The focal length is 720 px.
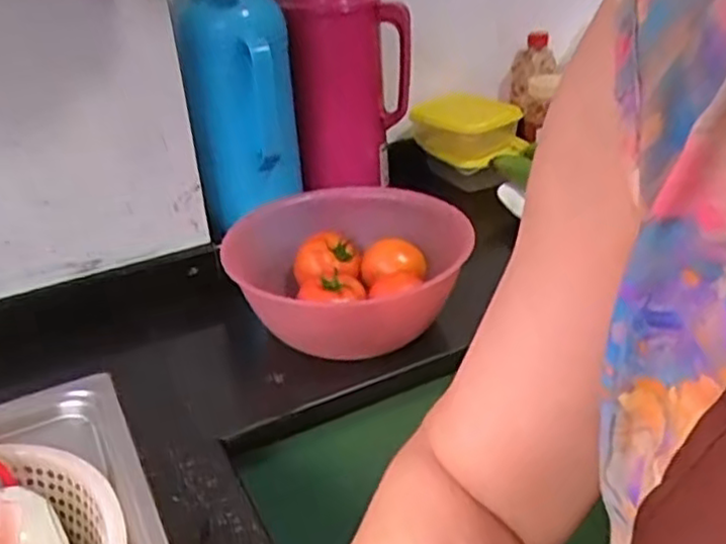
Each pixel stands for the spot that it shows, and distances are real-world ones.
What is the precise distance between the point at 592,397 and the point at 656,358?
42 mm

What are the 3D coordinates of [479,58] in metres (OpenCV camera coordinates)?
(0.173, -0.316, 1.064)

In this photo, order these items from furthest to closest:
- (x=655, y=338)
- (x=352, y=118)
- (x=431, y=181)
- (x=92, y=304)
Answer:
(x=431, y=181), (x=352, y=118), (x=92, y=304), (x=655, y=338)

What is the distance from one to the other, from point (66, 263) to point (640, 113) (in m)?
0.665

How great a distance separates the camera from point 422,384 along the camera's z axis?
71.9cm

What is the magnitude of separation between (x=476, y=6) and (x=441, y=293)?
0.524m

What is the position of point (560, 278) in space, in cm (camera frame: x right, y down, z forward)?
(7.5, 0.2, 27.1)

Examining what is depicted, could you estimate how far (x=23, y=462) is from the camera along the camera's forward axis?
637 millimetres

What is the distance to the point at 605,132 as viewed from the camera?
9.55 inches

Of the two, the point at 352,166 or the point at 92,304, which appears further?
the point at 352,166

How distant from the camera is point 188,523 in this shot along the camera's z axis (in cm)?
54.8

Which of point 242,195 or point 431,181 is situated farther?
point 431,181

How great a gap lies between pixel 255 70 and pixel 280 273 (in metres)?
0.230

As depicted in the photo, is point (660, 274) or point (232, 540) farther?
point (232, 540)

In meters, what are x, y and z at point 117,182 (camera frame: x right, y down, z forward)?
(-0.245, -0.089, 0.718)

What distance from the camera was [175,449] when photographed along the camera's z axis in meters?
0.608

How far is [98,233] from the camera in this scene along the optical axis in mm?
751

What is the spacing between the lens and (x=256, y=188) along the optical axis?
2.840 feet

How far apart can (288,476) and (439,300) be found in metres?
0.238

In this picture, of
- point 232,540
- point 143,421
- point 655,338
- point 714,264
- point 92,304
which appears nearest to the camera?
point 714,264

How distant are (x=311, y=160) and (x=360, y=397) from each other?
0.370 m

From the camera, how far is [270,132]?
2.760 feet

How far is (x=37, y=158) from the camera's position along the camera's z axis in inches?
27.28
